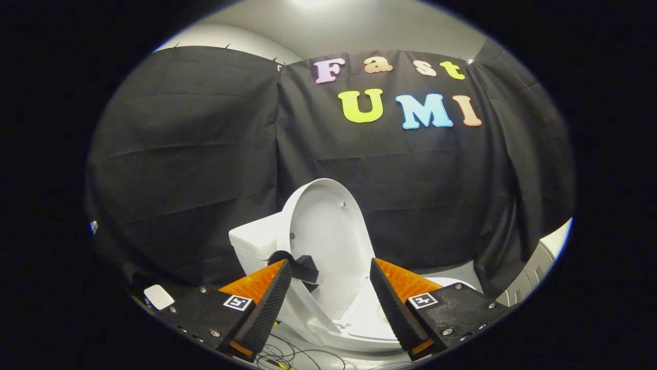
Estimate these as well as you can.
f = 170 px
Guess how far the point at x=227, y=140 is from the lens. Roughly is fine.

79 cm

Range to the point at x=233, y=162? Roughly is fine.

83 cm

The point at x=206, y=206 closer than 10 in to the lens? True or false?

False

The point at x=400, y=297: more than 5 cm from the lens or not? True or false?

True

